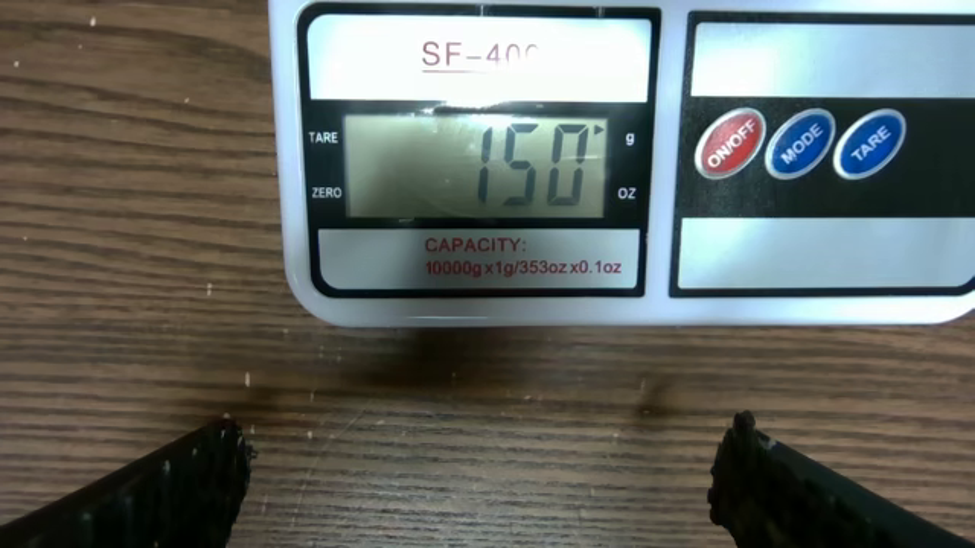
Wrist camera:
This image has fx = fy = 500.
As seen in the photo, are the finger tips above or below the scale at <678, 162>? below
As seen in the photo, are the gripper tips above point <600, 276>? no
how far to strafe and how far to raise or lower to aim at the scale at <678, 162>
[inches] 1.5 in to the right, 1.9 in up
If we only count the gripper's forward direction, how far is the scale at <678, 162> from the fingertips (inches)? ~1.1 in
